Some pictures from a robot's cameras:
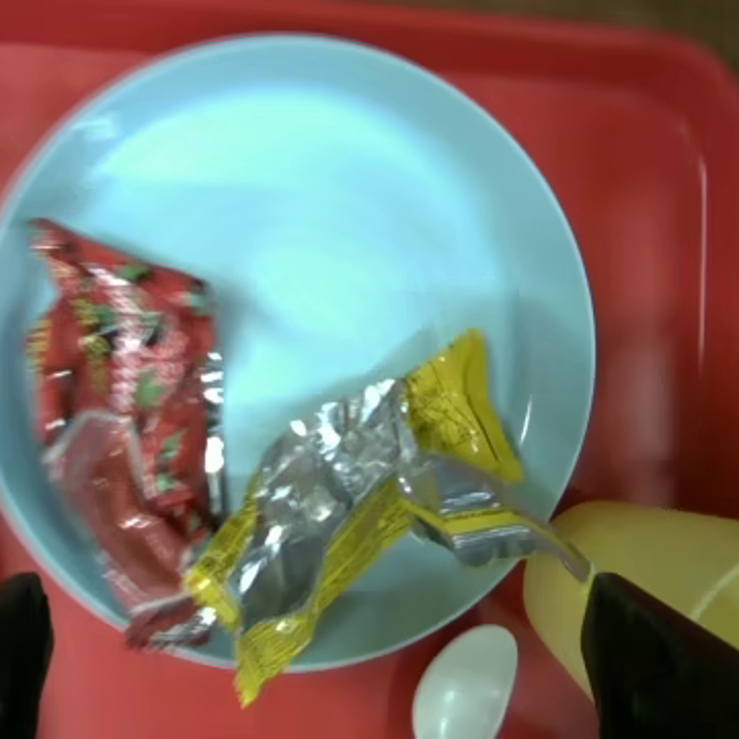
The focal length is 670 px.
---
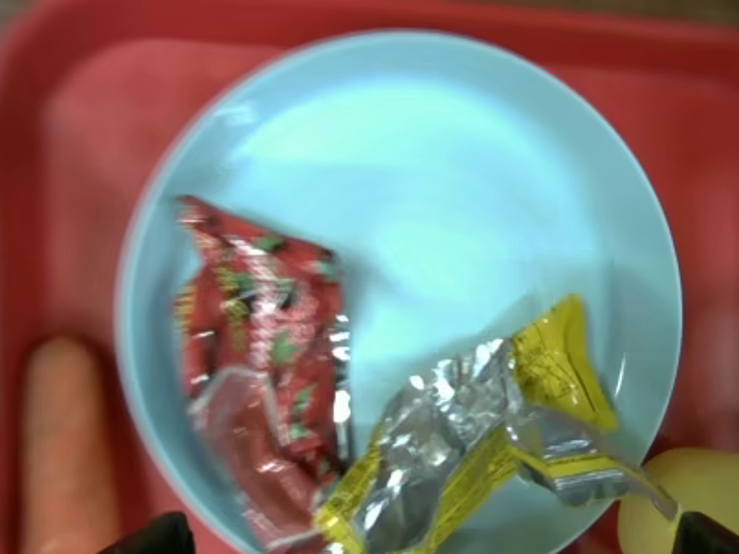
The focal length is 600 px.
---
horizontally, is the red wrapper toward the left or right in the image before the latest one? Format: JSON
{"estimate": "left"}

